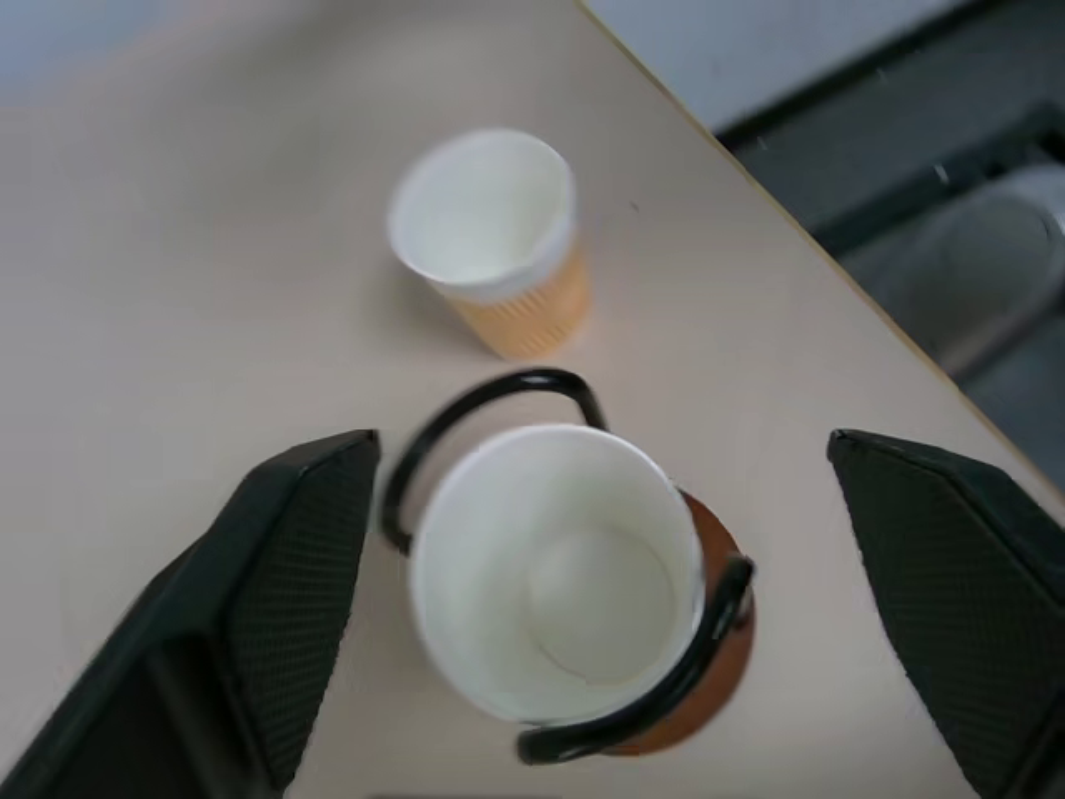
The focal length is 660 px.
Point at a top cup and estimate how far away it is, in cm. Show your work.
Position in the image: (483, 215)
Opposite edges: (426, 154), (585, 310)
Size in the image = sqrt((585 - 426)^2 + (310 - 154)^2) = 223 px
Physical size: about 9.5 cm
Distance = focal length * physical size / size in the image = 660 * 9.5 / 223 = 28.1 cm
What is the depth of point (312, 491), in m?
0.077
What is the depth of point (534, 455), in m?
0.198
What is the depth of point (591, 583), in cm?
25.7
